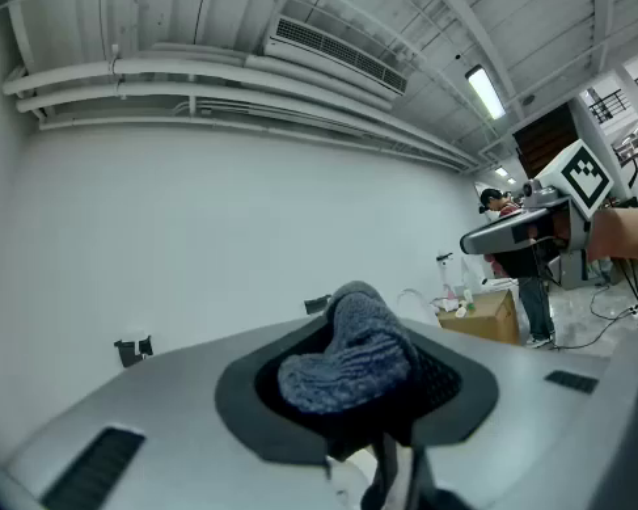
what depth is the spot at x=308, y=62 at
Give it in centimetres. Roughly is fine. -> ~99 centimetres
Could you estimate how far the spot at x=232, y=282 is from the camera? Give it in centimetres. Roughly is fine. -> ~119 centimetres
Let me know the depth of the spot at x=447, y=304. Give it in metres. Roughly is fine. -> ~1.52 metres
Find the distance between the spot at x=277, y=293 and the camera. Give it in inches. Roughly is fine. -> ~51 inches
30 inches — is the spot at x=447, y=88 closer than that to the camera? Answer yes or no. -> No
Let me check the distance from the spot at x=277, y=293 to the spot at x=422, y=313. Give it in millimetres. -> ~1091 millimetres
